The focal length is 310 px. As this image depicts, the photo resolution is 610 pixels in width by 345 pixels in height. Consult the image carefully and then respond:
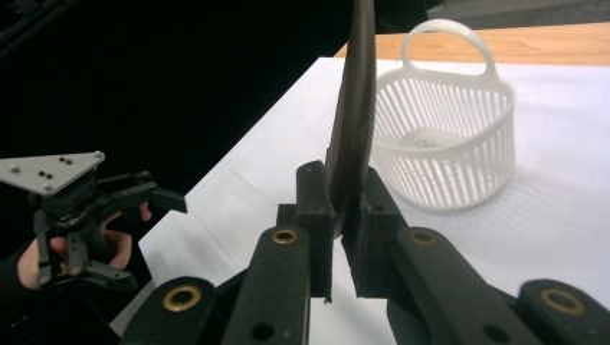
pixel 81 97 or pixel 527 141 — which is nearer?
pixel 527 141

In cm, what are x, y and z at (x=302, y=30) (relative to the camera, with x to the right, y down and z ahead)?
(-0.7, -60.3, 133.1)

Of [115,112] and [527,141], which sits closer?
[527,141]

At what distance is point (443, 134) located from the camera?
1.128 feet

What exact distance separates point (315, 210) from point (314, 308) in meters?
0.256

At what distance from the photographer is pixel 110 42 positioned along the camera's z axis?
0.930 m

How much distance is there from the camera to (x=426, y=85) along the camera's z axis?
1.006 feet

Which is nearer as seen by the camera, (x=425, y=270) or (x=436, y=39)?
(x=425, y=270)

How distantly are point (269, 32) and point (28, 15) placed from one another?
738mm

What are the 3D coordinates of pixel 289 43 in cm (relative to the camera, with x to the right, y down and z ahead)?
(-6.1, -53.9, 131.0)

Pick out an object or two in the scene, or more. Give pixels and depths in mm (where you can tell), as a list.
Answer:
- basket handle (448, 39)
- flat blade (353, 122): 79 mm

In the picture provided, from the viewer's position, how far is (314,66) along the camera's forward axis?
0.637m

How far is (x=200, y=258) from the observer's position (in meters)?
0.442

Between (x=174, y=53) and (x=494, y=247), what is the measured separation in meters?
1.088

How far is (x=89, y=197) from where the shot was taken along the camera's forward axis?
1.044 feet

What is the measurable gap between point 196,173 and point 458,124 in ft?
3.446

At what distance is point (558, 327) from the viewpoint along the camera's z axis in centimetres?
5.1

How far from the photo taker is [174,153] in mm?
1131
